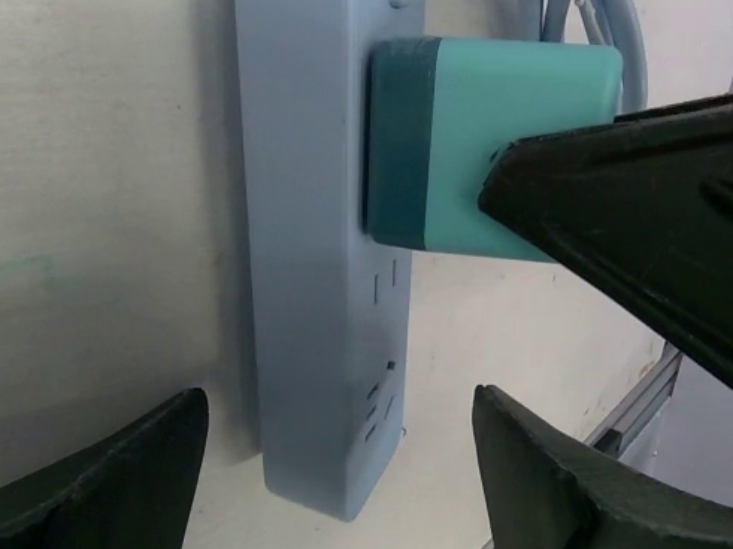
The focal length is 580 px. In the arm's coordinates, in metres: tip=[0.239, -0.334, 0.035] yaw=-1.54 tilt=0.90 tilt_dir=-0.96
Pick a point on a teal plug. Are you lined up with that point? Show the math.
Teal plug: pixel (454, 100)
Spot straight below the gripper: (340, 394)
Gap right in the picture ≈ 0.004 m
Gap up in the picture ≈ 0.072 m
Picture right, in the arm's axes = (cos(yaw), sin(yaw)) = (cos(-1.54), sin(-1.54)) = (0.031, -1.000)
Picture up, in the arm's axes = (-sin(yaw), cos(yaw)) = (1.000, 0.031)
Move = gap right · picture right + gap up · picture up = 0.004 · (0.031, -1.000) + 0.072 · (1.000, 0.031) = (0.072, -0.002) m
Goal = tip + move = (0.239, -0.334) + (0.072, -0.002) = (0.311, -0.336) m
Distance to move = √(0.072² + (-0.002)²) = 0.072 m
Lined up (within 0.02 m)? 0.072 ≥ 0.02, so no
